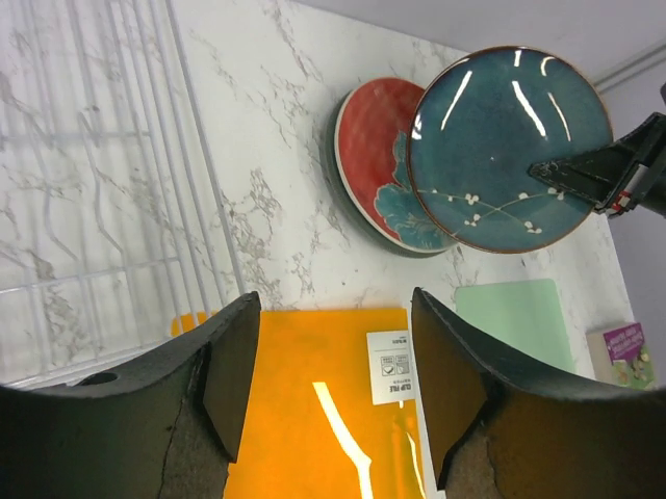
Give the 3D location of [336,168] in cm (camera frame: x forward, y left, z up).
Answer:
(44.5, 0.3, 8.9)

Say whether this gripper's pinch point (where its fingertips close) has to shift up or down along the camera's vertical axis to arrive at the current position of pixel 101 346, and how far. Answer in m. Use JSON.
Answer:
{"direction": "down", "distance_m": 0.055}

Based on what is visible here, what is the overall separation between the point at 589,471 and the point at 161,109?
1.358 ft

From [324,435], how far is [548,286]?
16.53 inches

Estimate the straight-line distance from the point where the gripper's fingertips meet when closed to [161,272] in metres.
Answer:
0.248

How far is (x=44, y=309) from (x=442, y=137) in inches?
15.43

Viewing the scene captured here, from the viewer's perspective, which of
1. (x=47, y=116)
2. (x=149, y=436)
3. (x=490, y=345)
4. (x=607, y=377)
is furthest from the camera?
(x=607, y=377)

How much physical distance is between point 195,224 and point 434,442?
311 millimetres

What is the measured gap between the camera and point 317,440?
377 mm

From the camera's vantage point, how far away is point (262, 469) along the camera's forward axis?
13.73 inches

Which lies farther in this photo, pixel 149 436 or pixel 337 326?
pixel 337 326

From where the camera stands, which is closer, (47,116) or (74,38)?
(47,116)

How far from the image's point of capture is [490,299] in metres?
0.541

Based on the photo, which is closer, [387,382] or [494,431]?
[494,431]

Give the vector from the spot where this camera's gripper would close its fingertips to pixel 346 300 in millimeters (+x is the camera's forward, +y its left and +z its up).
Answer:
(281, -9, -34)

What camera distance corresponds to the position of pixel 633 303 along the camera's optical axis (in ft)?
2.525

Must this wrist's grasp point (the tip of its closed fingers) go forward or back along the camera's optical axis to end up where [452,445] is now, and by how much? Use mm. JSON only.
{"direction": "back", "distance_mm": 54}

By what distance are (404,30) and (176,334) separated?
50.1 centimetres

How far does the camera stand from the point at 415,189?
42.3cm

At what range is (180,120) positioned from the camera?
38.4 cm

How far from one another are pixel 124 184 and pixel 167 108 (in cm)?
8.7

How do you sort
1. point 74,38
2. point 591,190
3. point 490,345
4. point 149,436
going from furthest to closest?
point 591,190 > point 74,38 > point 490,345 > point 149,436

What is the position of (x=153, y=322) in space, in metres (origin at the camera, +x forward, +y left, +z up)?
(0.334, 0.153, -0.059)

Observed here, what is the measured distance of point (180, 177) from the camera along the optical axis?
37.3 cm

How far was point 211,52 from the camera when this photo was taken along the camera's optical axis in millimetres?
416

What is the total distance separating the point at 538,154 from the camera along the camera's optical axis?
44.6cm

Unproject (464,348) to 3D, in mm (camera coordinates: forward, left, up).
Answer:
(91, -28, -22)
